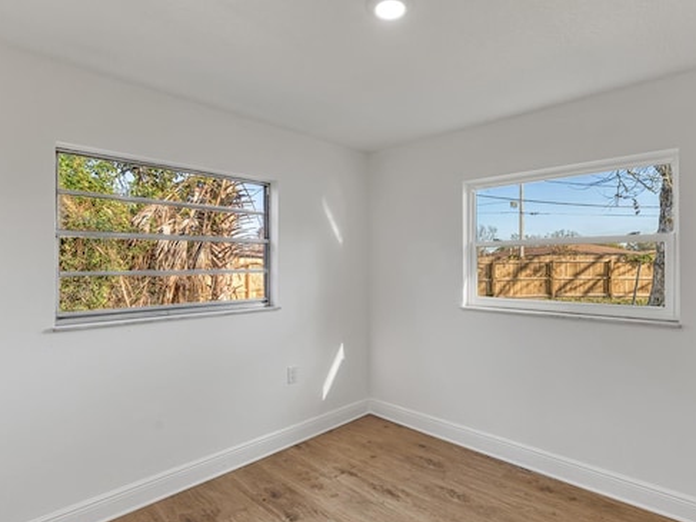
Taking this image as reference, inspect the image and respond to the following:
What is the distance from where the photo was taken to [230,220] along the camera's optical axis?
295cm

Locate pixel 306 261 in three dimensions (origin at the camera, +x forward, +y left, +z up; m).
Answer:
(3.30, 0.32, 0.00)

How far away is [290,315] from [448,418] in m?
1.45

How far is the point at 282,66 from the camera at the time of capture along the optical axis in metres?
2.16

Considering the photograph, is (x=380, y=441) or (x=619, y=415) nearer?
(x=619, y=415)

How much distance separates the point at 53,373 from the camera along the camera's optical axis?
2138 mm

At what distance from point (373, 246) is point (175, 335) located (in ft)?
6.02

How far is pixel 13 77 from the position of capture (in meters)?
2.05

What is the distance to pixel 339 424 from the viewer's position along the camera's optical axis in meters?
3.46

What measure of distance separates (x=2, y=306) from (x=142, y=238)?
0.71 m

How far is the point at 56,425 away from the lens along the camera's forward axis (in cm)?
214

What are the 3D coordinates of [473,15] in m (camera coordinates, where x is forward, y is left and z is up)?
(1.66, -0.51, 0.99)

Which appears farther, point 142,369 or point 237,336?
point 237,336

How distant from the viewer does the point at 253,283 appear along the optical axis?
10.1 ft

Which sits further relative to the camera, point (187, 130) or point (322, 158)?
point (322, 158)

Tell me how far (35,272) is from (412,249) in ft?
8.00

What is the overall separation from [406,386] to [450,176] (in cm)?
176

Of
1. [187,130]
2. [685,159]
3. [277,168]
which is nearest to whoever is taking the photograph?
[685,159]

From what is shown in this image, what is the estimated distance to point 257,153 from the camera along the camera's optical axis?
298 centimetres

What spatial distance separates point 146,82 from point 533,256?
8.62ft

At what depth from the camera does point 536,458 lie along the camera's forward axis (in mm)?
2605

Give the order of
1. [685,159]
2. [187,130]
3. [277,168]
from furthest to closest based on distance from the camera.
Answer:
[277,168]
[187,130]
[685,159]

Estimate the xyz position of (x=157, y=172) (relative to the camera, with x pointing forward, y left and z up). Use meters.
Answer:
(2.61, 1.15, 0.54)
